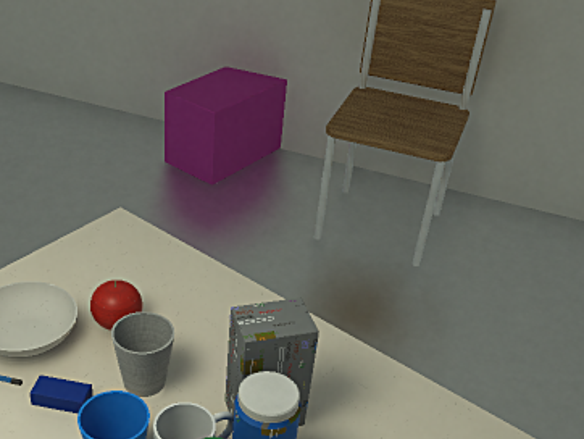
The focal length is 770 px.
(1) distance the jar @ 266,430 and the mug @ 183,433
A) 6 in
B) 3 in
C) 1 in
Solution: A) 6 in
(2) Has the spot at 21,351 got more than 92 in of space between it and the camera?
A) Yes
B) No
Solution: B) No
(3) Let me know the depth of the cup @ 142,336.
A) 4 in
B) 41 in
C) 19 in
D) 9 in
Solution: B) 41 in
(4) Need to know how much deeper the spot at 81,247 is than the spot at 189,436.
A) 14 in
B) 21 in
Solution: A) 14 in
